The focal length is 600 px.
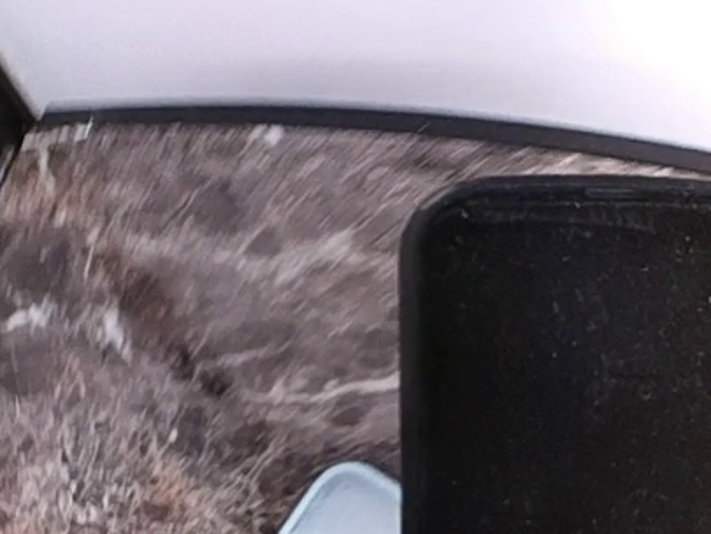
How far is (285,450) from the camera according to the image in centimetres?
22.6

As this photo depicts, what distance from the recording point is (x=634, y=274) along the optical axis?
94 millimetres

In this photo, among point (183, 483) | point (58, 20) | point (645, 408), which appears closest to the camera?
point (645, 408)

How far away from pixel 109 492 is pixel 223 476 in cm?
5.0

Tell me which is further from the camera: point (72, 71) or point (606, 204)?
point (72, 71)

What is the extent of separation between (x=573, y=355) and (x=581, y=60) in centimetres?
22.5

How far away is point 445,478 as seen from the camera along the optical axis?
95mm

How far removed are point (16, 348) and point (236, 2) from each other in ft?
0.641

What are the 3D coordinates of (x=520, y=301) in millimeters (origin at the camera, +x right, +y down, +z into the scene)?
(27, 6, 98)

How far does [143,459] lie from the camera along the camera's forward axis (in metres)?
0.227

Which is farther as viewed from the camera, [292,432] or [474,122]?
[474,122]

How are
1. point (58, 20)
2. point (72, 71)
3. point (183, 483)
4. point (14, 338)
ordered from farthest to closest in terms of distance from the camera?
point (72, 71), point (58, 20), point (14, 338), point (183, 483)

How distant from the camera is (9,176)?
30.6cm

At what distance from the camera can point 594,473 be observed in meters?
0.090

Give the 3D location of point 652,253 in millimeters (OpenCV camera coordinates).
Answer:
(50, -3, 94)

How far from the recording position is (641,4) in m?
0.236

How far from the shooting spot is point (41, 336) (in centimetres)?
25.7

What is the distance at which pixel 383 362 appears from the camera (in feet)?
0.788

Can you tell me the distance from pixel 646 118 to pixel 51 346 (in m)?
0.321

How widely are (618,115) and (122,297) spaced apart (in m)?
0.267

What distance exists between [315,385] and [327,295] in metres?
0.040

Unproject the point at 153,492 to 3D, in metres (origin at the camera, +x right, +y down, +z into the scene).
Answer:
(-0.082, 0.088, 0.220)

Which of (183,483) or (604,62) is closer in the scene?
(183,483)
